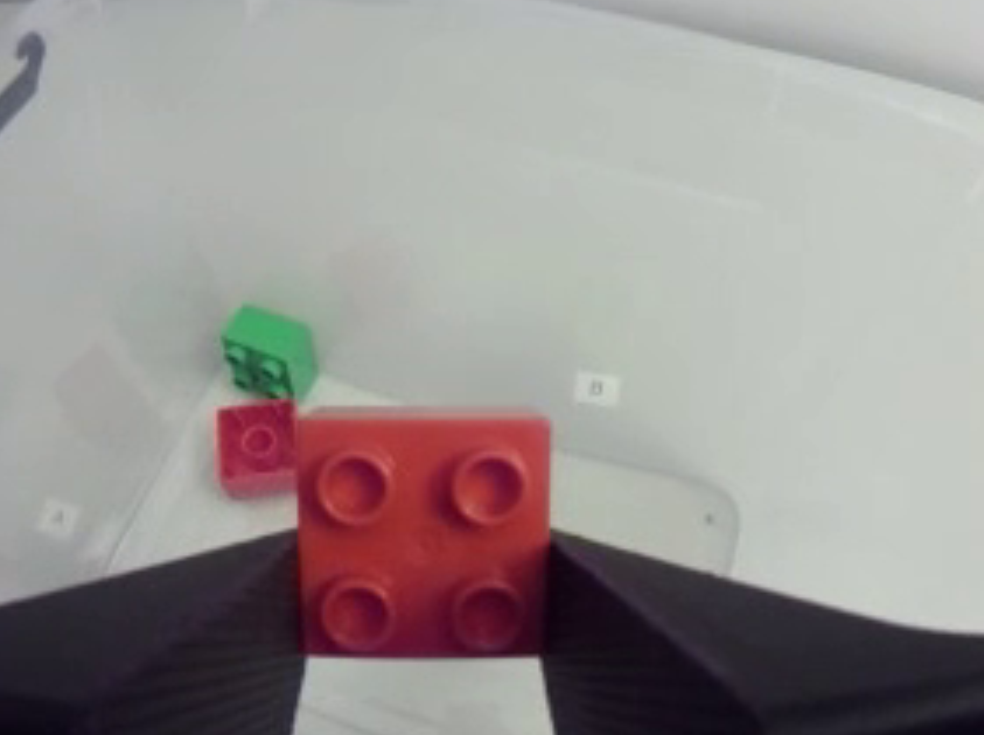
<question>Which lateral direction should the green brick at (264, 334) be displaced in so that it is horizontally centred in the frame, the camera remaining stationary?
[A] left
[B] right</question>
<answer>B</answer>
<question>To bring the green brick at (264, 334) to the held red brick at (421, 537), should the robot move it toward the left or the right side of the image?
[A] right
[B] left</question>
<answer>A</answer>
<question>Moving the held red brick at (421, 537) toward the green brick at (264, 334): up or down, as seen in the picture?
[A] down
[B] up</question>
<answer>B</answer>
